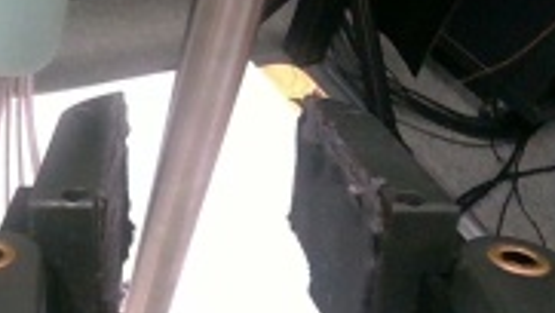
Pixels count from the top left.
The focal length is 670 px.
Question: Depth reading at pixel (467, 191) (cm)?
Answer: 152.5 cm

Question: Give me the difference in range between pixel (277, 188) and pixel (142, 299), the first being farther. Use cm.
Answer: 26.2 cm

Question: Between pixel (479, 108) and pixel (173, 210), which is nearer the lens?
Answer: Pixel (173, 210)

Question: I need the actual distance from pixel (277, 188) to pixel (412, 19), not the on-screen one. Use cm.
Answer: 109.6 cm

Question: For this image, determine the depth of pixel (446, 234). Use cm.
Answer: 7.8 cm

Question: How far does the camera sit from pixel (412, 19) (cm)?
Answer: 151.7 cm

